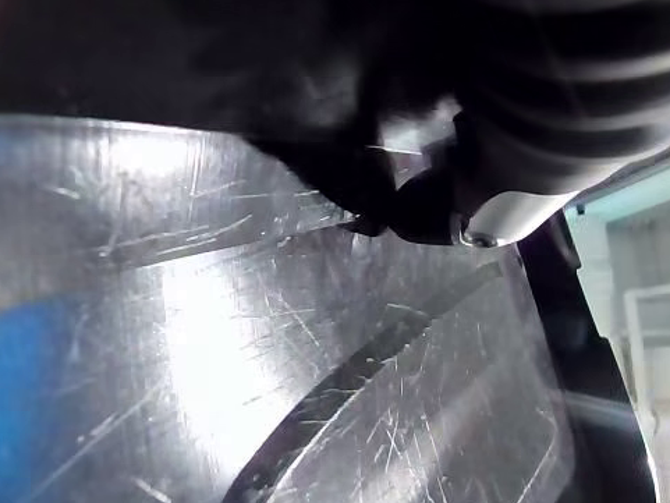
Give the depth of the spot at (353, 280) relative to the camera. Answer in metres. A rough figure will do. 0.11 metres, roughly.
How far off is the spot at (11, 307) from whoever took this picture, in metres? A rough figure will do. I'd estimate 0.07 metres.
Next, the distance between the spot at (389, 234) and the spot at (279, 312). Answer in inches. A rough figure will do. I get 2 inches.
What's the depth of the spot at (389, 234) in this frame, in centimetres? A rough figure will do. 13 centimetres, roughly.
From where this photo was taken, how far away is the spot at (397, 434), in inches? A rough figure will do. About 4 inches from the camera.
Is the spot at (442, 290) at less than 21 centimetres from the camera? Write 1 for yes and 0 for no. 1
